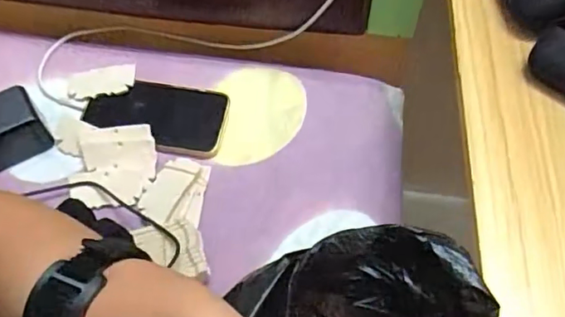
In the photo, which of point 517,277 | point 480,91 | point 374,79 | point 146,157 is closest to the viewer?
point 517,277

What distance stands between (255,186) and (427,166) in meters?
0.217

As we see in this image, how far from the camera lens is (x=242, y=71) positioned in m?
0.588

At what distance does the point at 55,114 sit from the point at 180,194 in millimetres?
174

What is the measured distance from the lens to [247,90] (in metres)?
0.571

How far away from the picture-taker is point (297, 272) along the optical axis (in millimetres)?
303

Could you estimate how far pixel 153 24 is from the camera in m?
0.600

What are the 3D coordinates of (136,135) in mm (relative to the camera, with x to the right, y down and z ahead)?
(-143, -22, 535)

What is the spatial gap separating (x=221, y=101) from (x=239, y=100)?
0.019m

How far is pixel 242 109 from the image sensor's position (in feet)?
1.848

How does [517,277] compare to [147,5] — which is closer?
[517,277]

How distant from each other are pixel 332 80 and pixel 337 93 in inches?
0.81

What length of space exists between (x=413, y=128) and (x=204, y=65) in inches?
9.75

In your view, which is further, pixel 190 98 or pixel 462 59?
pixel 190 98

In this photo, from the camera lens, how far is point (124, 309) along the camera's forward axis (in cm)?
23.5

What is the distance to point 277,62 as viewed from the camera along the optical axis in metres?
0.611

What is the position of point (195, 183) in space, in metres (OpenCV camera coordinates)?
(-0.083, 0.024, 0.517)

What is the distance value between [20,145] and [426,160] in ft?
1.414

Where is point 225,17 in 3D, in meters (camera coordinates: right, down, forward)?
(-0.060, -0.147, 0.567)

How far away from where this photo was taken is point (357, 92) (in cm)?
58.1

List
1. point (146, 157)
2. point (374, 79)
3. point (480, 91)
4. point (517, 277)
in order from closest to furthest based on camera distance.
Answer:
point (517, 277) < point (480, 91) < point (146, 157) < point (374, 79)

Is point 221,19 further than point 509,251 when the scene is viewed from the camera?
Yes

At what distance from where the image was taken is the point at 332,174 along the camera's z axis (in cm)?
55.3
